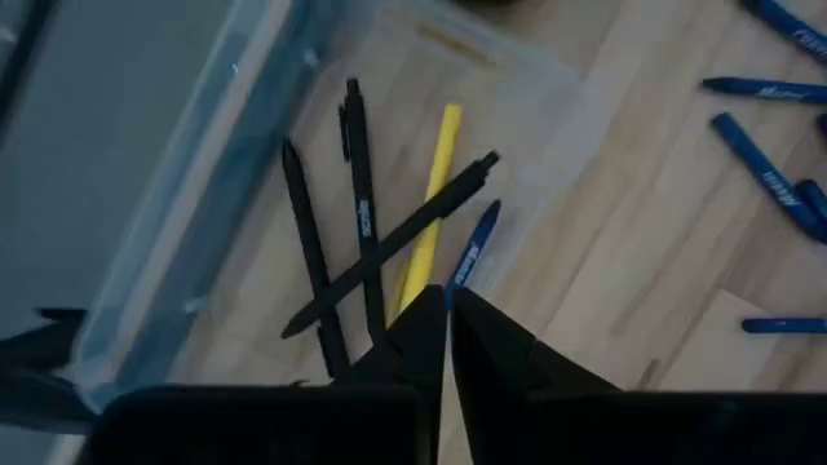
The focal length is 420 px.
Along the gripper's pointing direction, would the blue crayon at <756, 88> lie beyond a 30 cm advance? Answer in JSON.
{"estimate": false}
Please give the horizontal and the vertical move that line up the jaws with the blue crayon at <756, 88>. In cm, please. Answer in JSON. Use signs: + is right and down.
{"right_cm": 16.2, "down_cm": -5.4}
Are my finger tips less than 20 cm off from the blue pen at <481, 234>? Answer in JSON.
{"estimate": true}
